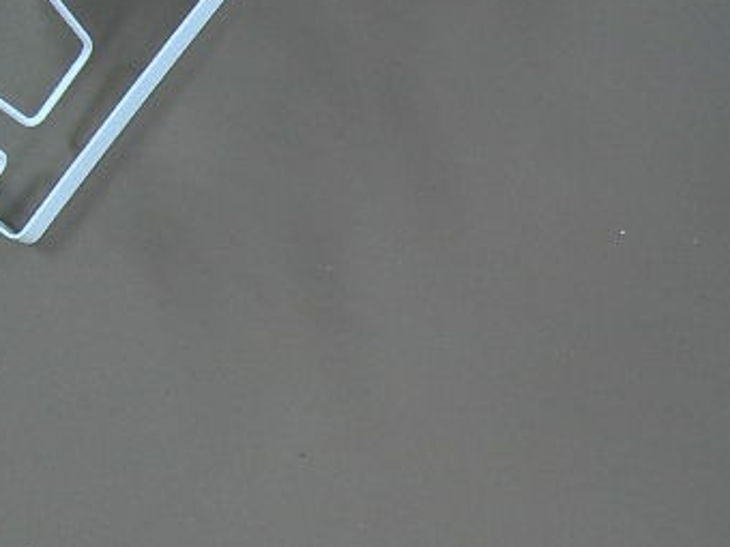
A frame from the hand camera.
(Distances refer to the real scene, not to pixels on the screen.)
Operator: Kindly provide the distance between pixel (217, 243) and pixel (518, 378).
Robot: about 5.6 inches
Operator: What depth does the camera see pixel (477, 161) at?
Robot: about 17.0 inches
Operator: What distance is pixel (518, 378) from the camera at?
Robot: about 16.4 inches
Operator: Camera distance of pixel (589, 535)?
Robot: about 15.8 inches
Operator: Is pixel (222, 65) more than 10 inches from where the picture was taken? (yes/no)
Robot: yes
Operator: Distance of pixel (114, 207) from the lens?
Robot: about 17.6 inches
